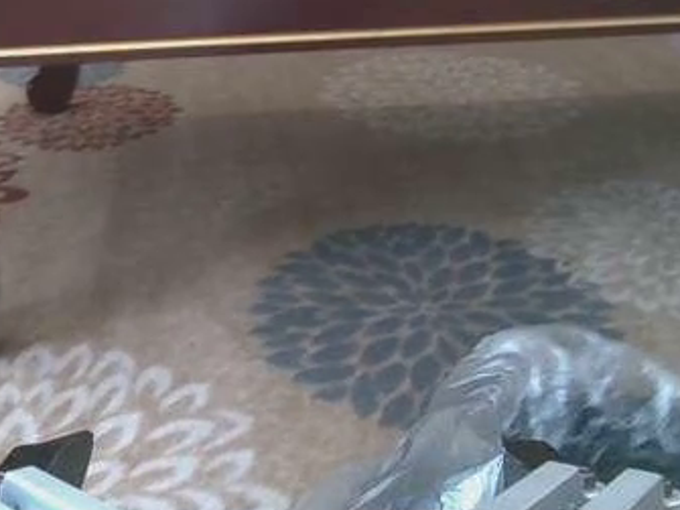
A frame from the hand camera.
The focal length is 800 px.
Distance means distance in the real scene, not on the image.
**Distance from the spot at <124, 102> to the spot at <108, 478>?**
Estimated: 0.88 meters.

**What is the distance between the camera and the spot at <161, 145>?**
The camera is 1.22 meters from the spot at <161, 145>.

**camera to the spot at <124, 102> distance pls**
Around 1.38 meters.

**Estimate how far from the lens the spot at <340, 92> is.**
Its depth is about 1.43 meters.

